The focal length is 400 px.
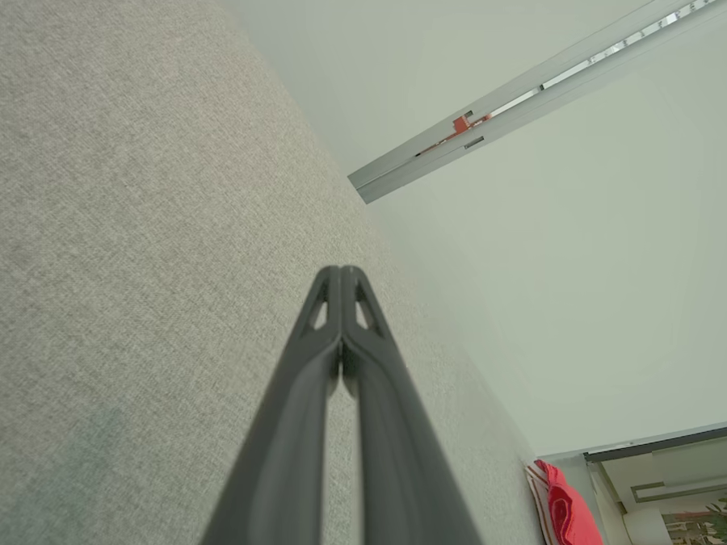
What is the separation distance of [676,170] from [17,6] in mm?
859

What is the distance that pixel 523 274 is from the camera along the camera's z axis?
851 millimetres

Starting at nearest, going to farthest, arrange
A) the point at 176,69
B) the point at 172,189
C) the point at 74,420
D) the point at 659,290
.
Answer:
the point at 74,420 < the point at 172,189 < the point at 176,69 < the point at 659,290

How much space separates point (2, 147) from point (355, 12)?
2.012 feet

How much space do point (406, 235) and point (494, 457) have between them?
46.5 cm

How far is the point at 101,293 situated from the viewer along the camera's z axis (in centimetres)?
15.5

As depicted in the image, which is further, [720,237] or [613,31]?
[720,237]

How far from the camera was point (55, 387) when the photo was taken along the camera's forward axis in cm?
13.1

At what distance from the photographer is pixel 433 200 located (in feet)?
2.571

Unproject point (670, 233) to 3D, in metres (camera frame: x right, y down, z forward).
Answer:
(0.560, -0.072, 0.750)

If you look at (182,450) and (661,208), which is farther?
(661,208)

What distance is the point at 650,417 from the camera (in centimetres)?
104.8

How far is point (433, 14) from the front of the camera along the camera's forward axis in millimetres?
600

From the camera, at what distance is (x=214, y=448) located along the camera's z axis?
6.92 inches

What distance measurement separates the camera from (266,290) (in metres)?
0.240

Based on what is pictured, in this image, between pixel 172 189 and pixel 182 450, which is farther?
pixel 172 189

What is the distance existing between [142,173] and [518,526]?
528 millimetres

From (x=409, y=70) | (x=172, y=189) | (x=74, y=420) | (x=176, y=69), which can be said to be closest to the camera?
(x=74, y=420)

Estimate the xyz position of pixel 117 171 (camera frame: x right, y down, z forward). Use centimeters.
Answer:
(-12.0, -4.9, 17.9)

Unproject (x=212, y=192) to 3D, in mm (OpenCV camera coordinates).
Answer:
(-91, -49, 229)

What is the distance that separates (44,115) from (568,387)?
1139mm

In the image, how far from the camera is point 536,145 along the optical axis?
0.693m

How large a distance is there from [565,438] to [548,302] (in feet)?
1.655
